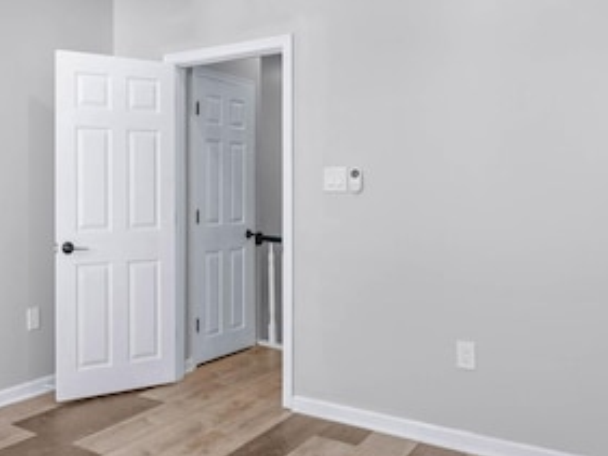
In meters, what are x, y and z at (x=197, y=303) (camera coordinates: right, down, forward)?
(-0.77, 0.53, 4.30)

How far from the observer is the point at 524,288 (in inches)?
123

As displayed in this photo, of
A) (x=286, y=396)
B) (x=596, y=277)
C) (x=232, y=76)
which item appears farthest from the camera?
(x=232, y=76)

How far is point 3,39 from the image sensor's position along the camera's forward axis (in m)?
3.21

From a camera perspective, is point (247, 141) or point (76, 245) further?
point (247, 141)

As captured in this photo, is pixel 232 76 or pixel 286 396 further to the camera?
pixel 232 76

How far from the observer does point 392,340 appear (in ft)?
11.1

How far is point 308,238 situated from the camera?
3547 mm

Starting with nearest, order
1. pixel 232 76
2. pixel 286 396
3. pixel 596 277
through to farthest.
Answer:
pixel 596 277 < pixel 286 396 < pixel 232 76

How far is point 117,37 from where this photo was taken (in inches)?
160

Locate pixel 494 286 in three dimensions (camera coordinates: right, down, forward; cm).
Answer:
(85, 26, 319)

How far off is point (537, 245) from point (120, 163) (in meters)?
2.26

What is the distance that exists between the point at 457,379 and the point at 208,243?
6.32 feet

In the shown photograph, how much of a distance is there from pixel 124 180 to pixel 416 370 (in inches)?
76.7

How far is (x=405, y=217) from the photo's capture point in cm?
333

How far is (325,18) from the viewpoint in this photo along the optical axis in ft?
11.3

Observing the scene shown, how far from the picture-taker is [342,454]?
3077mm

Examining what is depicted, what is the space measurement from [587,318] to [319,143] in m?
1.49

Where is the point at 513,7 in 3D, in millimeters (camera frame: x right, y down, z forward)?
(930, -1036, 3073)

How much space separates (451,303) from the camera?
326cm

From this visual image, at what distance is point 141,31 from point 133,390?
237cm

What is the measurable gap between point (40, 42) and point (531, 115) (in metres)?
2.71

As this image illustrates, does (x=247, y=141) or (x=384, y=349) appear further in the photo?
(x=247, y=141)
